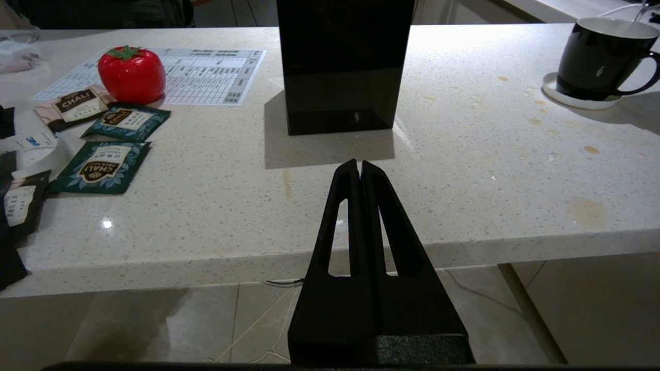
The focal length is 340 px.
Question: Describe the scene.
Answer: A black gripper reaches toward a pale speckled countertop with a tall, glossy black object standing on it. Small packets, a printed sheet and a shiny red tomato-shaped item are on the left, and a dark mug is on the right. A few brownish spots mark the counter, and a tiled floor shows below.

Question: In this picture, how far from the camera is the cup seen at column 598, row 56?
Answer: 43.7 centimeters

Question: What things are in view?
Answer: Mug, sachets, red tomato-like object, printed sheet, black box, gripper, counter.

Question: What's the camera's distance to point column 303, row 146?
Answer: 39.8 centimeters

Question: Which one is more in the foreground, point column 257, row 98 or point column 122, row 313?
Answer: Point column 257, row 98

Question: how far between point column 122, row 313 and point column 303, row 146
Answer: 111.5 centimeters

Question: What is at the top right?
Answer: It is a black mug with a handle, sitting on a light round coaster or saucer.

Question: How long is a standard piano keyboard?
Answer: About 1.2 metres.

